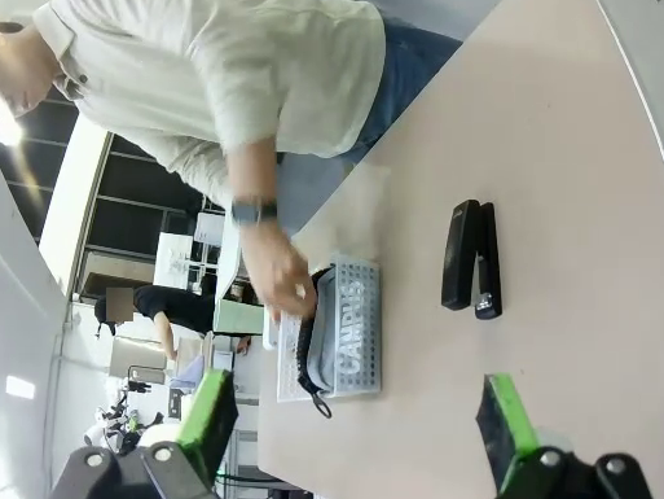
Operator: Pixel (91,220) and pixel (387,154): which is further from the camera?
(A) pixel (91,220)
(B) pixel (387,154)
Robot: A
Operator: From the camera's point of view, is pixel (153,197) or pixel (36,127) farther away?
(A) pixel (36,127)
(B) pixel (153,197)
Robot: B
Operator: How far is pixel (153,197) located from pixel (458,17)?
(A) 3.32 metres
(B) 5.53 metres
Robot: B
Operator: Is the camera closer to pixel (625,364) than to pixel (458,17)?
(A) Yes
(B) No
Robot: A
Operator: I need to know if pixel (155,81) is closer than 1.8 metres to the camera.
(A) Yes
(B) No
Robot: A
